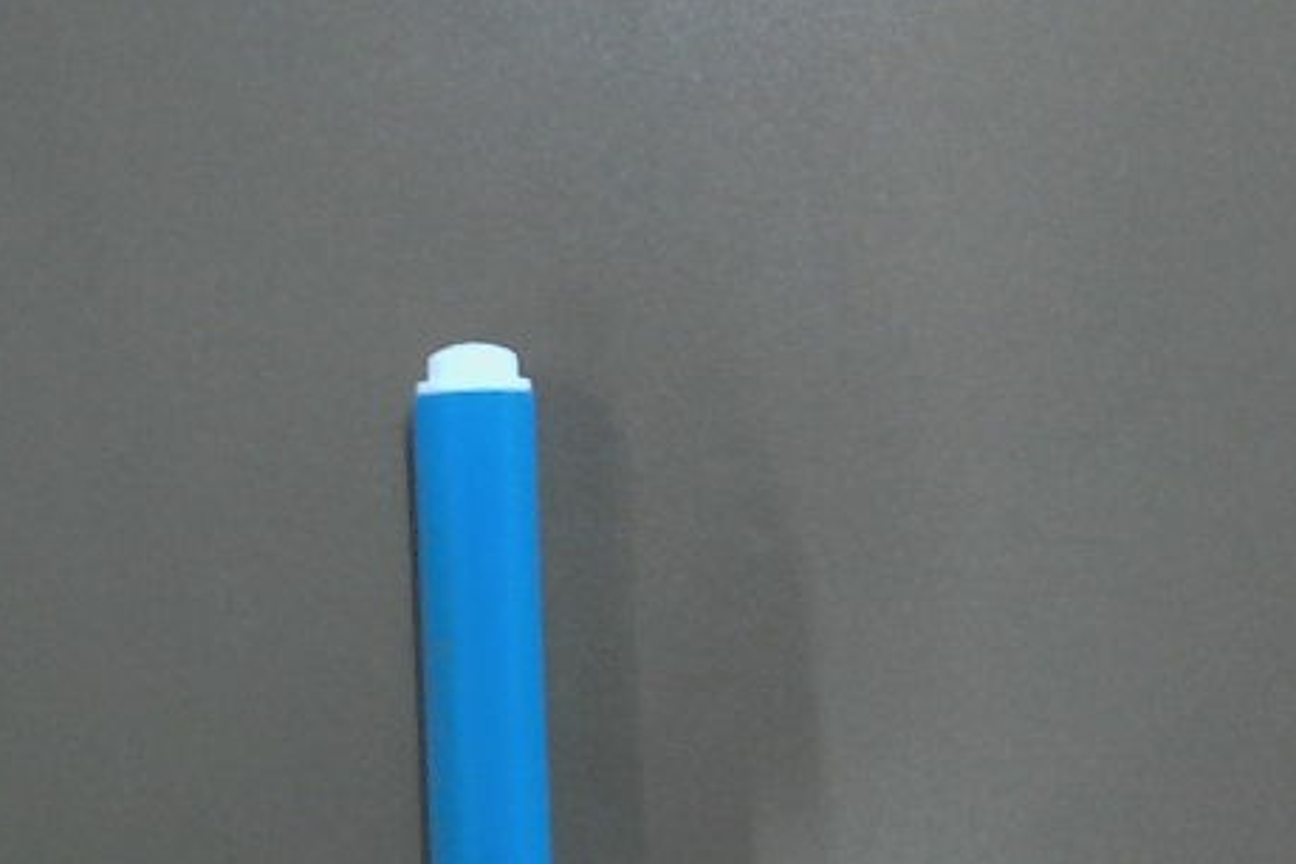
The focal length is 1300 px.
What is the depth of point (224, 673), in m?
0.17
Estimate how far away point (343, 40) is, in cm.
17.3
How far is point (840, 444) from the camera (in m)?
0.17
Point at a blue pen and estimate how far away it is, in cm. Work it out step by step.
Pixel: (472, 408)
Edge pixels: (424, 723), (542, 718)
Size in the image = √((542 - 424)² + (723 - 718)²) = 118 px
Actual size ≈ 1.4 cm
Distance = focal length · actual size / size in the image = 1300 · 1.4 / 118 = 15.4 cm
